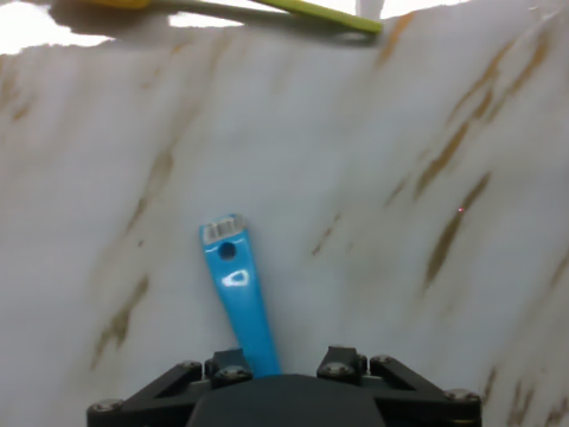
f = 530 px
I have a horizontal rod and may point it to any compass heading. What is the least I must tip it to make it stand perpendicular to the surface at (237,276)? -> about 76°
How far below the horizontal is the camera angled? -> about 84°
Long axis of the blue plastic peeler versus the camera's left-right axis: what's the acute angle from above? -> about 72°
